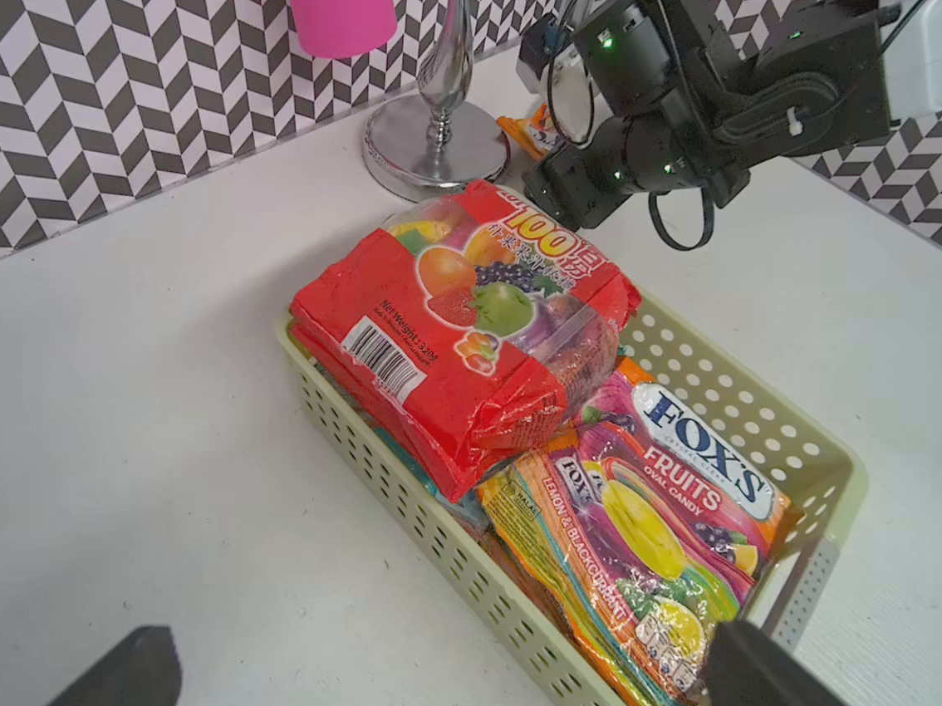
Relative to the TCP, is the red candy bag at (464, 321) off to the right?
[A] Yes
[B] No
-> [A] Yes
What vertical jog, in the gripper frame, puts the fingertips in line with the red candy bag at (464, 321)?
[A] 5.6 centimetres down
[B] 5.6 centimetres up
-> [A] 5.6 centimetres down
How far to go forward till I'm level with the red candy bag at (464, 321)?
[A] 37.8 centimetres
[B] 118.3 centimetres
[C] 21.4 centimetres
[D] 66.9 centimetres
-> [C] 21.4 centimetres
